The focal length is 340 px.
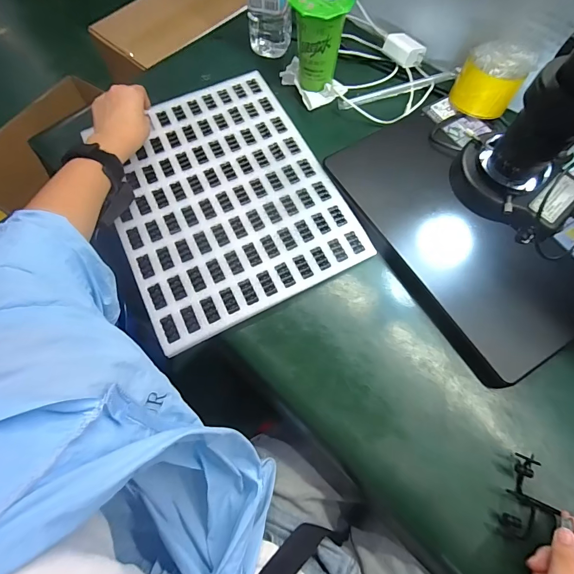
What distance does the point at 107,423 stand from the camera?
21.4 centimetres

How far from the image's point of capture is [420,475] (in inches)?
14.52

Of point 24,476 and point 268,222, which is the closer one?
point 24,476

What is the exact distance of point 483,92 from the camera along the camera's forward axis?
491 millimetres

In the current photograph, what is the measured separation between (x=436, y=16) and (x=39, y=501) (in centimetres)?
75.2

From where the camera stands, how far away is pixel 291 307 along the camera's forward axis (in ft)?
1.43

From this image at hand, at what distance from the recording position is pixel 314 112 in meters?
0.55

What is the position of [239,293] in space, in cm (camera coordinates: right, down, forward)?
(-6.1, 0.8, 43.0)

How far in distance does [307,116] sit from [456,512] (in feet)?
1.85

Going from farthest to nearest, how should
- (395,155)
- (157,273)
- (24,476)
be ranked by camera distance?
1. (395,155)
2. (157,273)
3. (24,476)

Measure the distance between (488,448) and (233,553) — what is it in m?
0.29

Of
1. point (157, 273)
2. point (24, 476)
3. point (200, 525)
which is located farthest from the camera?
point (157, 273)

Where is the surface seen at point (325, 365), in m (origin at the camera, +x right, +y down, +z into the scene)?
(0.047, 0.096, 0.418)

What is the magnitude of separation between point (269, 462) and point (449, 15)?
0.72 metres

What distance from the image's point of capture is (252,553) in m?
0.36

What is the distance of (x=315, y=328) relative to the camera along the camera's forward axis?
0.43 m

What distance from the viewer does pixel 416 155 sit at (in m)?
0.49

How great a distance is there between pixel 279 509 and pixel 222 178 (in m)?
0.45

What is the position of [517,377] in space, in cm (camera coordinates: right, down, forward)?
(25.8, 10.2, 38.2)

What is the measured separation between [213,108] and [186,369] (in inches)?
29.84

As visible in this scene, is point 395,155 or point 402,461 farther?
point 395,155

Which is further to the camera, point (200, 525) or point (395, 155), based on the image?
point (395, 155)

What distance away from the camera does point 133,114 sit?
46.0 centimetres
